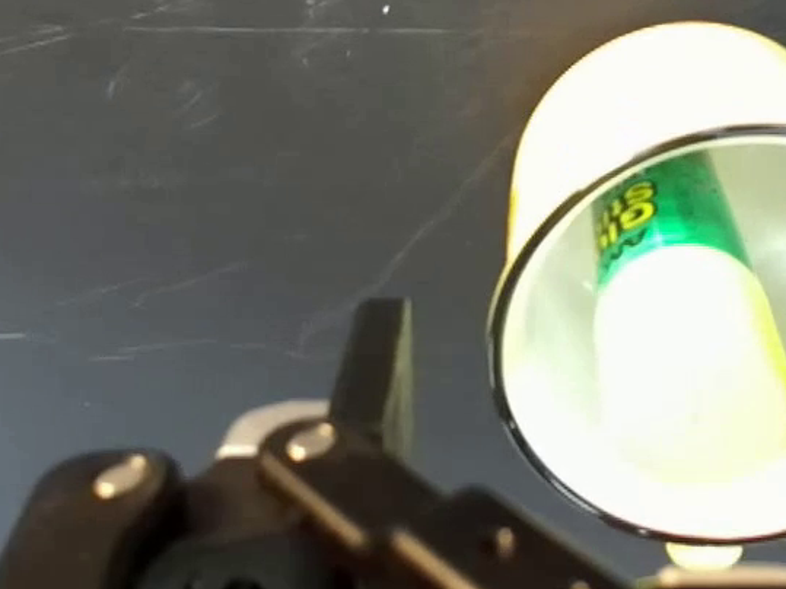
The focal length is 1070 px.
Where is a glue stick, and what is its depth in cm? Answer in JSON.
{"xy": [696, 384], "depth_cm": 18.8}
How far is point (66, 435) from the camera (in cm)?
32.4
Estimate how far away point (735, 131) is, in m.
0.184
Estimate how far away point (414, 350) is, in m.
0.309
